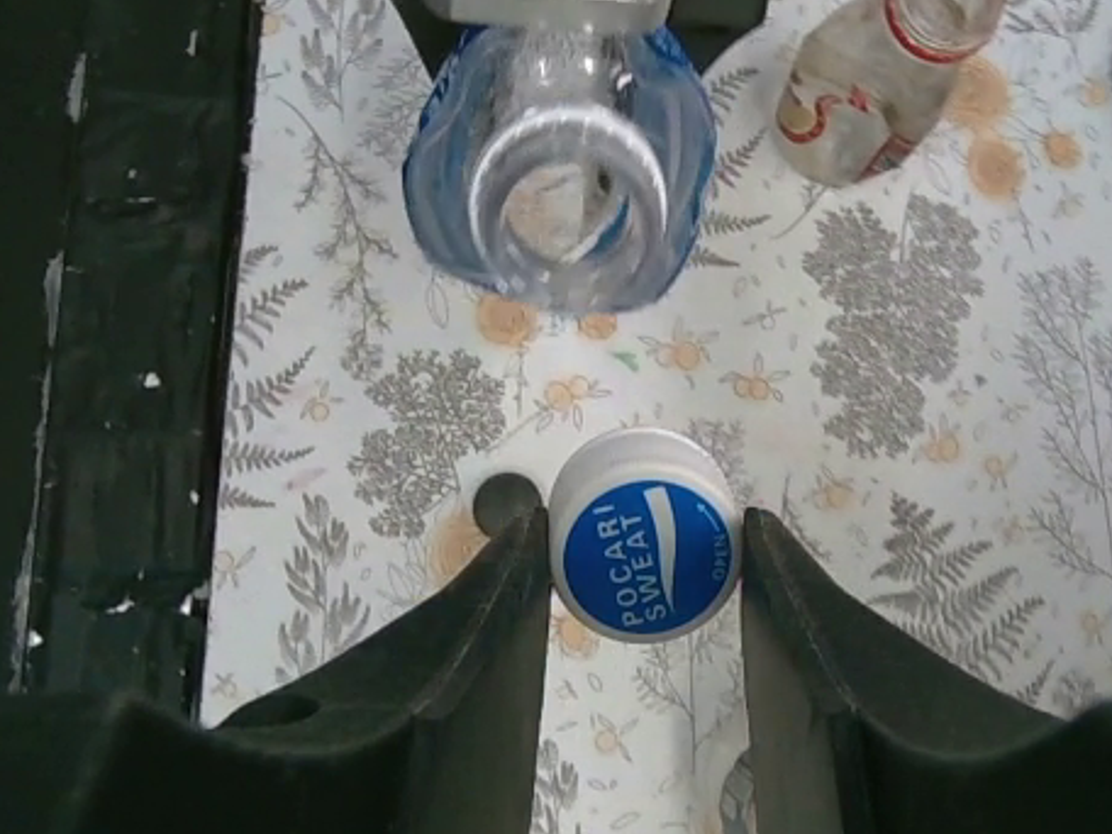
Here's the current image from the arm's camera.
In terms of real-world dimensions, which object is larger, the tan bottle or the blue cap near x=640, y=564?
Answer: tan bottle
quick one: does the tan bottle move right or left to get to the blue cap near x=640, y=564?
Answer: left
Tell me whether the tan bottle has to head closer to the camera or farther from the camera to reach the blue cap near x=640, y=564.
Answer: closer
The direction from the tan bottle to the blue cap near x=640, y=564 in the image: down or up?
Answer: down
